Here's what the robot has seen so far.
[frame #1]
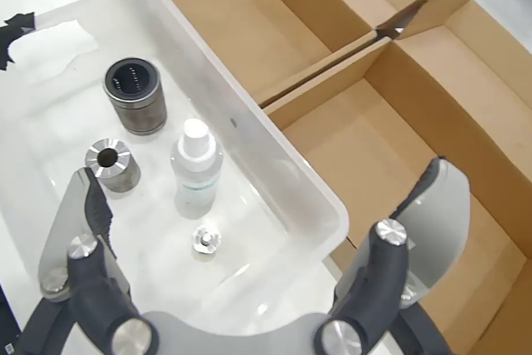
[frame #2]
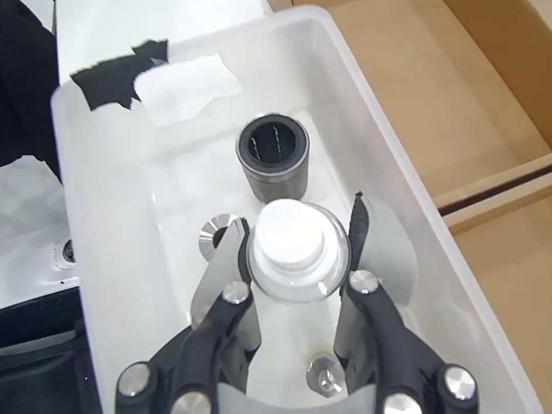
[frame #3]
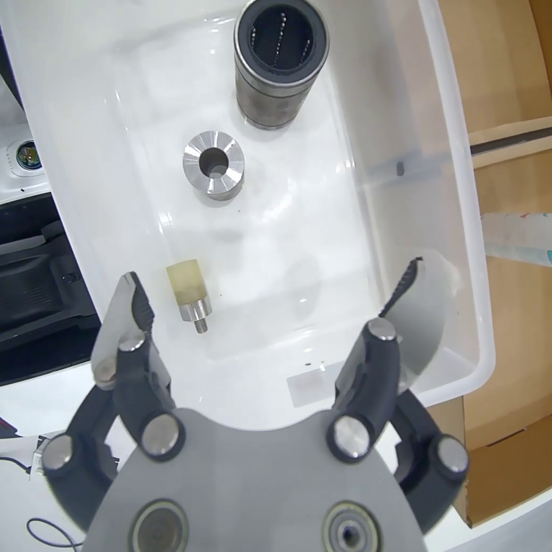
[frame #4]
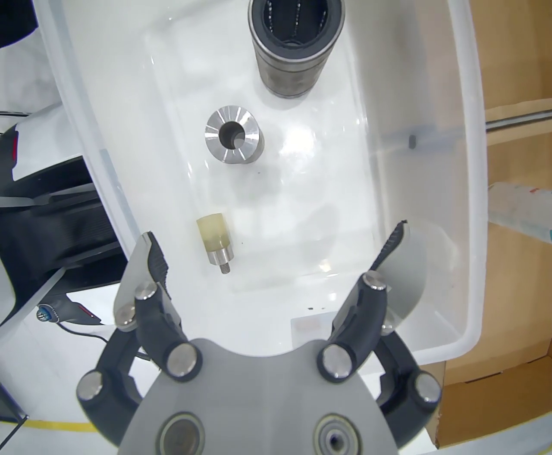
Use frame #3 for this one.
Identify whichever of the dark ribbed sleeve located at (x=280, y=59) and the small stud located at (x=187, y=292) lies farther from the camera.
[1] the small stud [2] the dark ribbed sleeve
[1]
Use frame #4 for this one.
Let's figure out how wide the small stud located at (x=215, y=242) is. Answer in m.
0.026m
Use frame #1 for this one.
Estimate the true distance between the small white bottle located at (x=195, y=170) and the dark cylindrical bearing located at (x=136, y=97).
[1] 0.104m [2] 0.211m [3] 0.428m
[1]
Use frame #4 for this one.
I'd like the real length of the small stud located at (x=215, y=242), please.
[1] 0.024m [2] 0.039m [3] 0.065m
[3]
